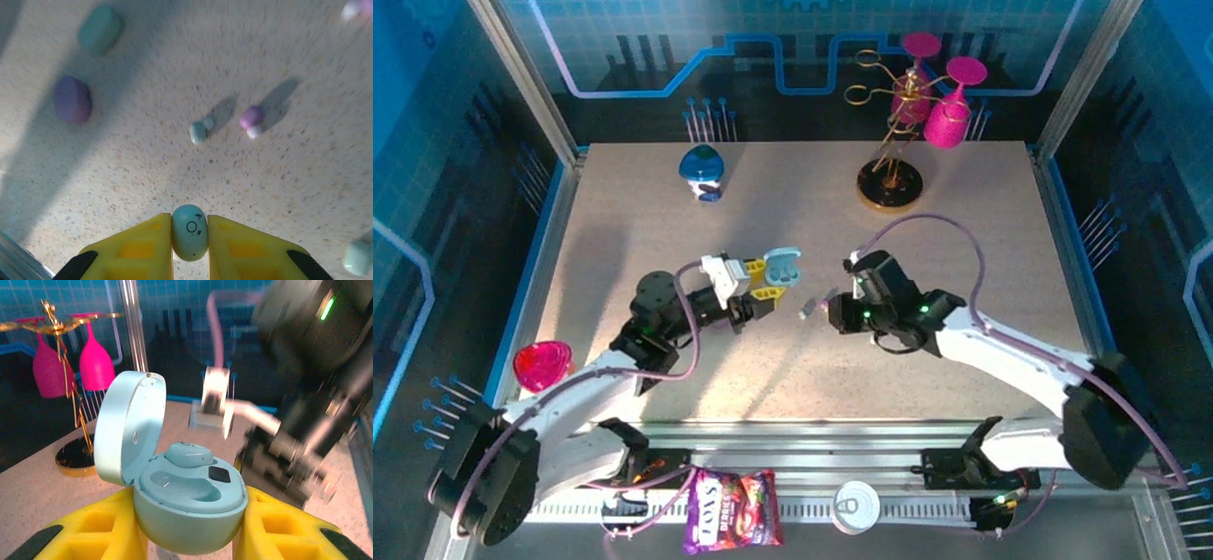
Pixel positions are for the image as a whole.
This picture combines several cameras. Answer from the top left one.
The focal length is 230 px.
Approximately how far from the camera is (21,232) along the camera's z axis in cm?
31.2

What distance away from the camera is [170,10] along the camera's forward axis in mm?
255

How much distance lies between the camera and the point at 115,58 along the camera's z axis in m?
0.282

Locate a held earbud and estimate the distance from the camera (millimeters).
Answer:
(189, 228), 85 millimeters

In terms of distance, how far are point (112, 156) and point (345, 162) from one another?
225 mm

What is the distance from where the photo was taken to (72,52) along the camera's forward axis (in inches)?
12.54

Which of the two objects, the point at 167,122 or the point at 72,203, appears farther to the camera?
the point at 72,203

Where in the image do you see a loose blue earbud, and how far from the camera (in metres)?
[198,131], 0.206 metres

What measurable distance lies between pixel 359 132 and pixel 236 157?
9.3 cm

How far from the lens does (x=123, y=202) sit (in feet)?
0.810

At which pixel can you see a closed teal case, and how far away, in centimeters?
[100, 28], 26.5 centimeters

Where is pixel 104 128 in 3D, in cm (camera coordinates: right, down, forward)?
(-10.0, -1.6, 27.3)

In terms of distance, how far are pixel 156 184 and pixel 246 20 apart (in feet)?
0.597

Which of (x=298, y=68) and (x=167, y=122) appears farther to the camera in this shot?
(x=167, y=122)

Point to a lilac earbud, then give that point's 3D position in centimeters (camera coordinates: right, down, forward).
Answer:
[252,119], at (5.3, -1.8, 18.8)

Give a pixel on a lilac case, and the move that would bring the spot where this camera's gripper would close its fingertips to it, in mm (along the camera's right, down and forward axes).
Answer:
(72, 99), offset (-137, -85, 174)

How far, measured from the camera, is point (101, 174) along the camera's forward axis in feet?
0.871

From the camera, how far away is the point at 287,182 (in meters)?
0.182

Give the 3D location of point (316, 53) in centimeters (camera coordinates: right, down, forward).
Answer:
(10.6, -7.3, 18.6)

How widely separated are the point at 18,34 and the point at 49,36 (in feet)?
0.283

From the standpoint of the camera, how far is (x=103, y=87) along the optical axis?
28.4cm

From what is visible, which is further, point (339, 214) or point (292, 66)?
point (292, 66)
